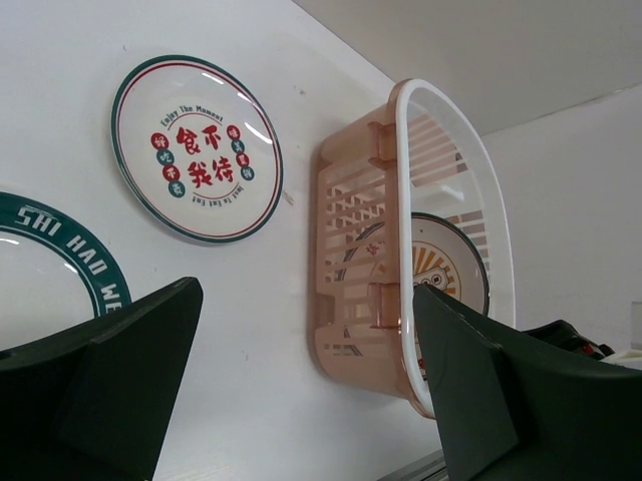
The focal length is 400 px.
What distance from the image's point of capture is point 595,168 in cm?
82.0

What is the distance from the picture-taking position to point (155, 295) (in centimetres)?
12.2

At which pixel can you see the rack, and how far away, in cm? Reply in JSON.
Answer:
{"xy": [401, 170], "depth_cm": 41.5}

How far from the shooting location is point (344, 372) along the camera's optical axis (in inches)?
18.16

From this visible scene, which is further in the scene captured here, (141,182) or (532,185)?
(532,185)

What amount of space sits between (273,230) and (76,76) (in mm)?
250

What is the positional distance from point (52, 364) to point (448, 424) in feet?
0.316

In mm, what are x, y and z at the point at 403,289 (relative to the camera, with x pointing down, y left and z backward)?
(44, -81, -384)

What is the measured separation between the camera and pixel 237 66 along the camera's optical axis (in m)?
0.487

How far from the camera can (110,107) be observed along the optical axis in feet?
1.192

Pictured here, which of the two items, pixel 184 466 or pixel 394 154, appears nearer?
pixel 184 466

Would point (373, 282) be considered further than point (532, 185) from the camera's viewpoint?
No

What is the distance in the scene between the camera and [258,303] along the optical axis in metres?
0.454

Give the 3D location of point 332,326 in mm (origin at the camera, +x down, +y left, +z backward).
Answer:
(97, -14, -468)

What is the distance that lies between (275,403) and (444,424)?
0.373m

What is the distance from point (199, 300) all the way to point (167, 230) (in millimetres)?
257

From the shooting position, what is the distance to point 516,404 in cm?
7.1

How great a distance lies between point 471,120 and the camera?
0.932m
